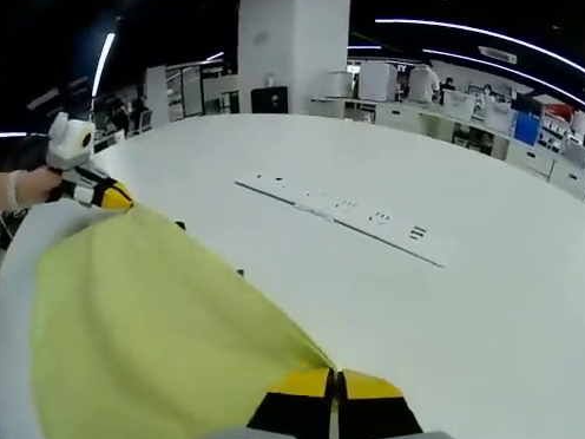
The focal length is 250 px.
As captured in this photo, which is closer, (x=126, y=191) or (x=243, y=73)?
(x=126, y=191)

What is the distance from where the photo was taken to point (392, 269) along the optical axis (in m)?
0.190

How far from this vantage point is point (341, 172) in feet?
1.253

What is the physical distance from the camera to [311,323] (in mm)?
152

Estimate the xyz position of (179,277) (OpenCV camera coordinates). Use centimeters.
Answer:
(-9.6, 4.5, 19.0)

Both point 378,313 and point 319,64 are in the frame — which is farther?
point 319,64

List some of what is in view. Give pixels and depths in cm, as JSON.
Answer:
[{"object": "flat white strip", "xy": [342, 208], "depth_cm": 28.1}, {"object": "white table", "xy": [507, 306], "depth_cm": 13.7}]

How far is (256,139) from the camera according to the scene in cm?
62.5

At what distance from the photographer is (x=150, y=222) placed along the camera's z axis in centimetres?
26.3

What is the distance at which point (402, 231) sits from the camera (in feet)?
0.770

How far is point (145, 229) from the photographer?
0.254 meters

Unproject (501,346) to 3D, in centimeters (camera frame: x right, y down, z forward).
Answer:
(14.3, 8.4, 10.9)

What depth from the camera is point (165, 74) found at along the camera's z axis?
4481mm

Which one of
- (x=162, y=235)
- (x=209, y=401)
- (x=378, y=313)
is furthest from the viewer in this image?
(x=162, y=235)

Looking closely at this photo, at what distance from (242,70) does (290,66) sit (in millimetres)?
819

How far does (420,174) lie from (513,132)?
194.5 cm

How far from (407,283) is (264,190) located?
8.87 inches

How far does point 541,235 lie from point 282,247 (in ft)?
1.166
